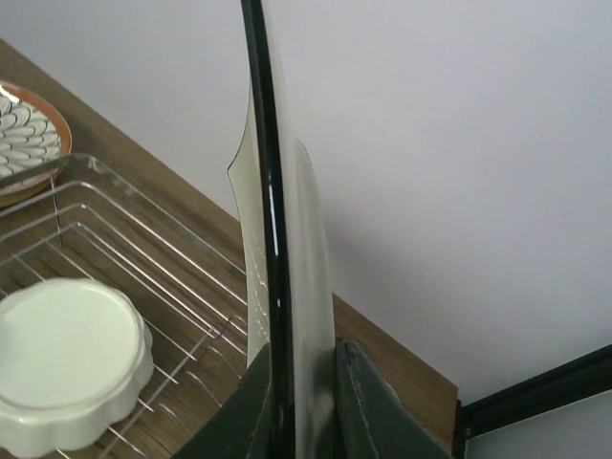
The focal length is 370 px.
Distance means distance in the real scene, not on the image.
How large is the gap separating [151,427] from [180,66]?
1.357 ft

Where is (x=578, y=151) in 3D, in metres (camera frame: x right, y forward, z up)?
(0.253, 0.341, 0.072)

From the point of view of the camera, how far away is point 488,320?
473mm

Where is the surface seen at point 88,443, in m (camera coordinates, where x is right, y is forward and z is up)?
(-0.167, 0.286, -0.166)

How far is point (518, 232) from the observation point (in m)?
0.401

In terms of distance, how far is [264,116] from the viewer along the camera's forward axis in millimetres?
68

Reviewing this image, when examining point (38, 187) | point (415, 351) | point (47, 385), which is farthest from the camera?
point (415, 351)

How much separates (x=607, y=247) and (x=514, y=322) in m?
0.138

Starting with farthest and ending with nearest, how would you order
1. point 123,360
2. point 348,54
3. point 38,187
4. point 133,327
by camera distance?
point 38,187, point 348,54, point 133,327, point 123,360

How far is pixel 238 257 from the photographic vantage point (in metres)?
0.519

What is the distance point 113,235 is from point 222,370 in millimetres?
209

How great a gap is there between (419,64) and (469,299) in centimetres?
28.8

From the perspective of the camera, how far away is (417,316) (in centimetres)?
51.6

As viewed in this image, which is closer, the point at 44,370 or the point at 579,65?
the point at 44,370

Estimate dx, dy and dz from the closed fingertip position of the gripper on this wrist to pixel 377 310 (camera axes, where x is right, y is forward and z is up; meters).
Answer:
(0.104, 0.445, -0.083)

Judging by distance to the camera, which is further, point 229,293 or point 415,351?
point 415,351

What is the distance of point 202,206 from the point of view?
0.551 meters

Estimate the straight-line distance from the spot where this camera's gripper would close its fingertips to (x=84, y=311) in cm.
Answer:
28.7

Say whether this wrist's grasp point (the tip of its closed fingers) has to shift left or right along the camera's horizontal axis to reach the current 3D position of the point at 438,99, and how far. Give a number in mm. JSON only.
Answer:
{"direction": "right", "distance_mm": 132}

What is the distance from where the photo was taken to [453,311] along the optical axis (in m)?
0.487

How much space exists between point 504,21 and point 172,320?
17.17 inches

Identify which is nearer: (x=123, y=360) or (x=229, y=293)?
(x=123, y=360)

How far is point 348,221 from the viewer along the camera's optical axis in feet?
1.590

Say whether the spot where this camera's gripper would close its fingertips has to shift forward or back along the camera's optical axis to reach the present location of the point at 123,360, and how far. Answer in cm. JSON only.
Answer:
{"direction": "forward", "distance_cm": 20.6}

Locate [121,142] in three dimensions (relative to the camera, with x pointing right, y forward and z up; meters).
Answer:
(-0.275, 0.559, 0.132)

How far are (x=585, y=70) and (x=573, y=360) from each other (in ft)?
1.107

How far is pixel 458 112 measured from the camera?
36.7cm
